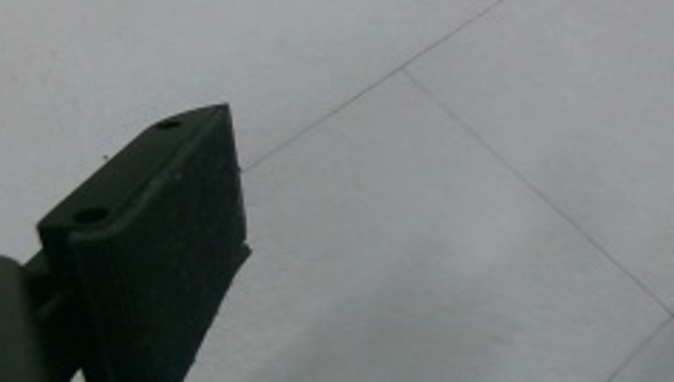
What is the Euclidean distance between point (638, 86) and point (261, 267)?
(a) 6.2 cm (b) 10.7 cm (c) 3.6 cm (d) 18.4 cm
(b)
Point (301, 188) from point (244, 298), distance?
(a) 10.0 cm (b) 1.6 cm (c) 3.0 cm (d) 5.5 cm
(c)
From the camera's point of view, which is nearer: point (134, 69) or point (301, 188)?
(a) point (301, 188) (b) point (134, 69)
(a)
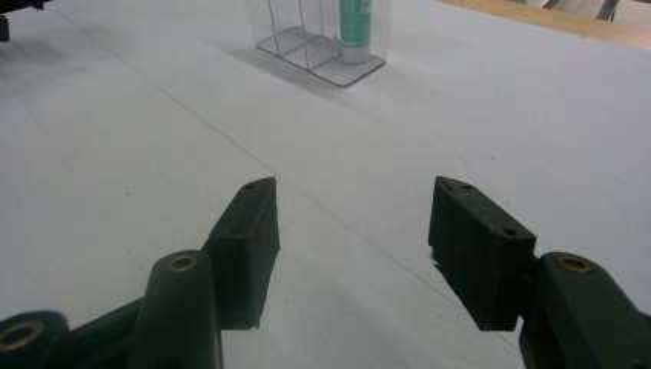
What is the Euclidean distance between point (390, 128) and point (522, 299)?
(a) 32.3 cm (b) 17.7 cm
(b)
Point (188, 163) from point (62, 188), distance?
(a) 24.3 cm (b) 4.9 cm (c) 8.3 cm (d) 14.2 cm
(c)
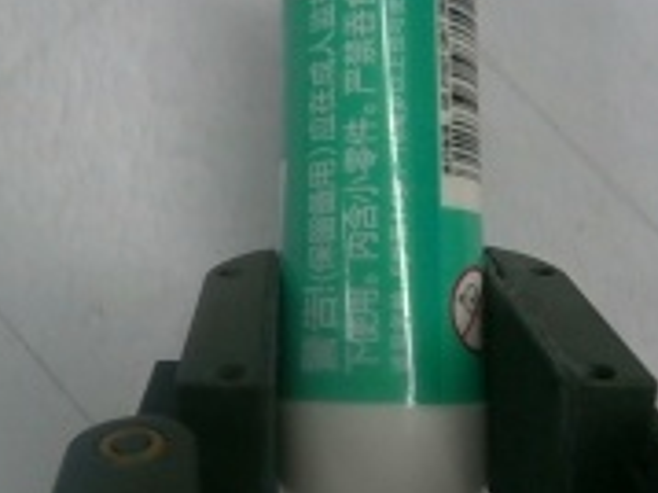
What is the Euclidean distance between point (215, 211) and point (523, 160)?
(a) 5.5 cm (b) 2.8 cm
(a)
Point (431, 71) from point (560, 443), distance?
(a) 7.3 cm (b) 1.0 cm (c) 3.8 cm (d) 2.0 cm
(c)
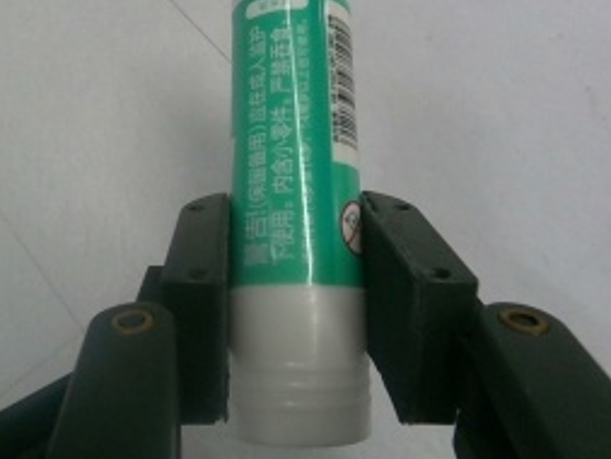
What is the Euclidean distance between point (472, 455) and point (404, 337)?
1.7 cm
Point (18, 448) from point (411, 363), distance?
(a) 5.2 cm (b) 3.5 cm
(a)
